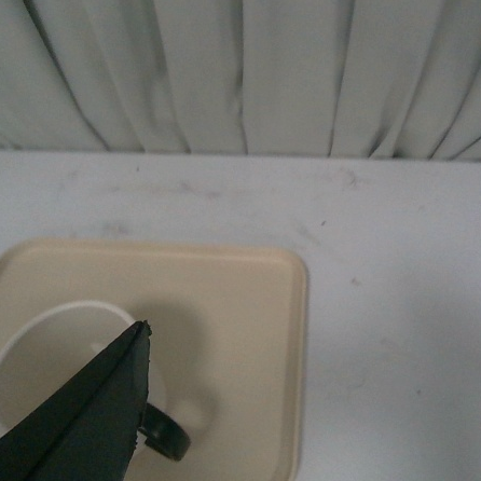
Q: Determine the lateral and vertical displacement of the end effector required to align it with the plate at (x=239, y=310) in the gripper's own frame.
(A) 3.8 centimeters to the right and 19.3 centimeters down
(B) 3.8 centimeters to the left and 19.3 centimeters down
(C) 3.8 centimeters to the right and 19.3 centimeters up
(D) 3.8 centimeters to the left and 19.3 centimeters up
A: (B) 3.8 centimeters to the left and 19.3 centimeters down
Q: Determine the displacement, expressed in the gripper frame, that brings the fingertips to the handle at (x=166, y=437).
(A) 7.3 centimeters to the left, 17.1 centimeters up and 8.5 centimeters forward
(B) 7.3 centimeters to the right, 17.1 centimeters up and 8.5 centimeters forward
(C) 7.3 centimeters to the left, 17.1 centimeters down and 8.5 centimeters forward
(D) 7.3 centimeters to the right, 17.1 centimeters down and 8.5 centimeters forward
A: (C) 7.3 centimeters to the left, 17.1 centimeters down and 8.5 centimeters forward
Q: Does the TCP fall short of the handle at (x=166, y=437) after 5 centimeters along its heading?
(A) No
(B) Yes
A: (B) Yes
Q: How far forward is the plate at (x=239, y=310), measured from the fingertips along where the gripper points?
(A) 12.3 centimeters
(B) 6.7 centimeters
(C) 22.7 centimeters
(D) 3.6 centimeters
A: (C) 22.7 centimeters
